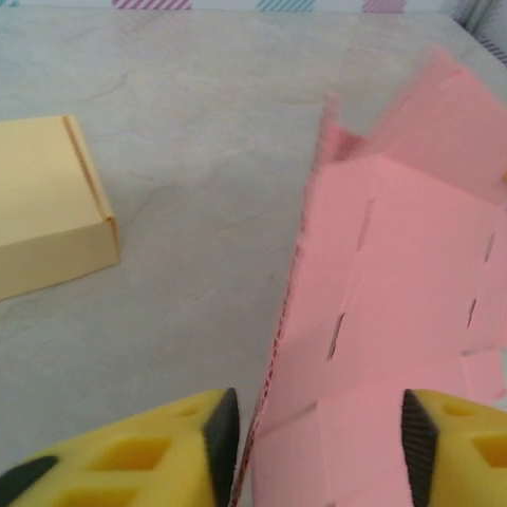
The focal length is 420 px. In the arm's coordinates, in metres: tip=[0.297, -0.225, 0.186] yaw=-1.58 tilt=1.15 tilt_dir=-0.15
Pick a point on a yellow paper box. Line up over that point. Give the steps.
Yellow paper box: pixel (51, 231)
Spot straight below the gripper: below the image
Offset right in the image ≈ -0.123 m
Offset up in the image ≈ 0.130 m
Image right, in the arm's axes = (cos(yaw), sin(yaw)) = (cos(-1.58), sin(-1.58)) = (-0.009, -1.000)
Image up, in the arm's axes = (-sin(yaw), cos(yaw)) = (1.000, -0.009)
Move = offset right × image right + offset up × image up = -0.123 × (-0.009, -1.000) + 0.130 × (1.000, -0.009) = (0.131, 0.122) m
Goal = tip + move = (0.297, -0.225) + (0.131, 0.122) = (0.428, -0.103) m
Length of the move = √(0.131² + 0.122²) = 0.179 m
Lined up to begin with (within 0.02 m)? 0.179 ≥ 0.02, so no
